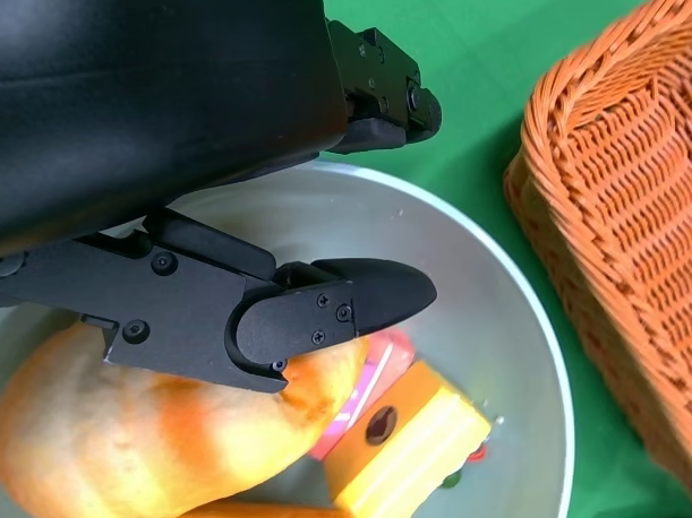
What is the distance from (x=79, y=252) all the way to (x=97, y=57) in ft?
0.126

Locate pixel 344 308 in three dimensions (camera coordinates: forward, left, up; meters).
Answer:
(0.122, 0.000, -0.013)

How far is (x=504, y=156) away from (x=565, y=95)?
93mm

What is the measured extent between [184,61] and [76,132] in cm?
2.1

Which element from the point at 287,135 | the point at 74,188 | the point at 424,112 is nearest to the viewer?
the point at 74,188

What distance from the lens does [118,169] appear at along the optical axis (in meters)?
0.066

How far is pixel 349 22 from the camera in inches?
9.50

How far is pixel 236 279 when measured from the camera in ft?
0.350

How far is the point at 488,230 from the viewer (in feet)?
0.849

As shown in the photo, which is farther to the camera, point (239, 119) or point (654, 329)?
point (654, 329)

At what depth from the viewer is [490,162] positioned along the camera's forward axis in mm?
259

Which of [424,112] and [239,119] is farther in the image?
[424,112]

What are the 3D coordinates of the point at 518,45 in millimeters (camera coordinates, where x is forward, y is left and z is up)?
(263, -104, 129)

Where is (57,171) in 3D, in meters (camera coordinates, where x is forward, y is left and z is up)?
(0.062, 0.040, 0.012)

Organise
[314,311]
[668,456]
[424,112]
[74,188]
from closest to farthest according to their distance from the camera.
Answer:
1. [74,188]
2. [314,311]
3. [424,112]
4. [668,456]

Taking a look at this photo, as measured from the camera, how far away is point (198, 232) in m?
0.108

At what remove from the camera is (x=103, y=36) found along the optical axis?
0.212 ft

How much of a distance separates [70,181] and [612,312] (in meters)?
0.182

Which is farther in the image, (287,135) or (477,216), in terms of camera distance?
(477,216)

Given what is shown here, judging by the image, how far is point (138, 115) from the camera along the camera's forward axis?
6.7 cm

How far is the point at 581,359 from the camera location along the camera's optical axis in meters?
0.273

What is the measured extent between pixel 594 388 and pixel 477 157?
0.534 feet
